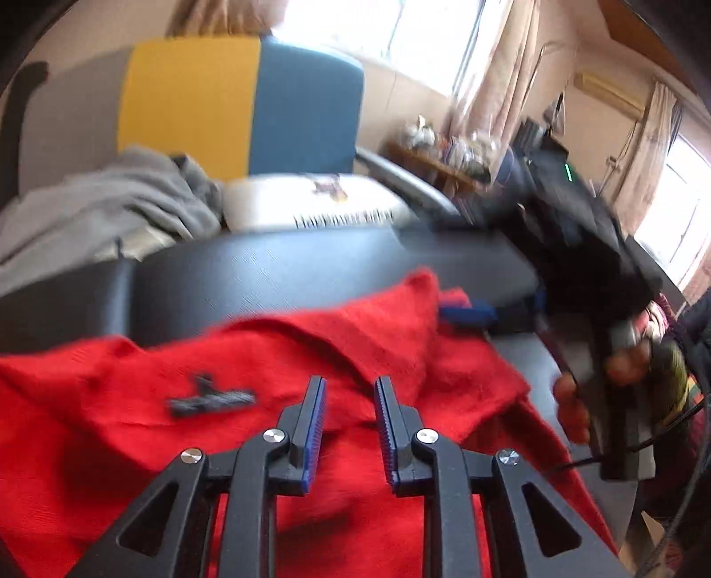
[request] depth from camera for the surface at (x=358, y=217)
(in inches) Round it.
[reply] 24 in
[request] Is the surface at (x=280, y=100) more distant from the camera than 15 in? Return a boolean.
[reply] true
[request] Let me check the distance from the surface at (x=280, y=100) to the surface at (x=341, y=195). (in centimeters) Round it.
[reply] 36 cm
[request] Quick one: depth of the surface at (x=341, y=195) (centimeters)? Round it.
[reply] 61 cm
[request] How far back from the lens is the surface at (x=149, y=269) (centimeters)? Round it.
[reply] 21 cm
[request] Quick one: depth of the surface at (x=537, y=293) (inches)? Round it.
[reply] 6 in
